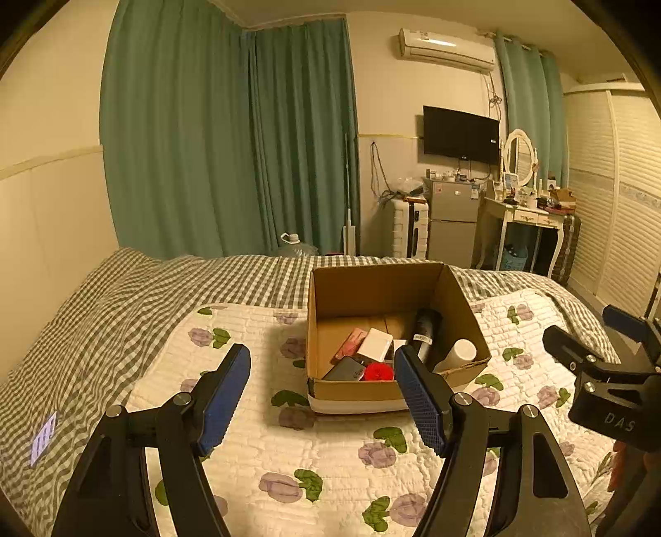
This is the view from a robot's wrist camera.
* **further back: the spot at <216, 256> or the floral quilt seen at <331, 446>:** the spot at <216, 256>
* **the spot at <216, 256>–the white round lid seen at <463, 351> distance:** 5 ft
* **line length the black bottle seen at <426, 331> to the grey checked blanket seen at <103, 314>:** 2 ft
